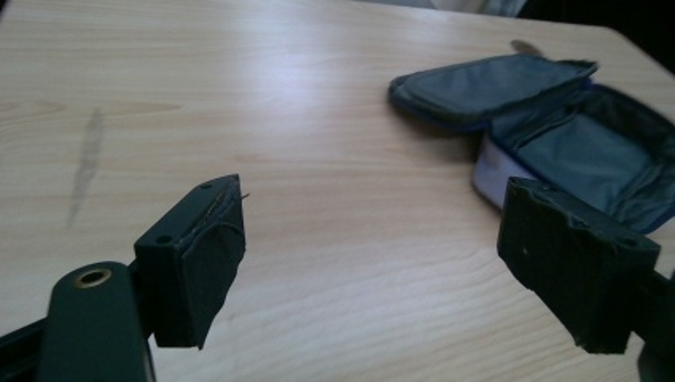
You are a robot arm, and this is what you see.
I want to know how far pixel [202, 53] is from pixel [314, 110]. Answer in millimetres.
110
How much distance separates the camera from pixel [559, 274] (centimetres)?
7.5
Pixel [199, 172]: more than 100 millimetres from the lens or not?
Yes
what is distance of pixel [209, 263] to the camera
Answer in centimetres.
7.4
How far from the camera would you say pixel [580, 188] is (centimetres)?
28.8
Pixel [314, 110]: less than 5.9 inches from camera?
No
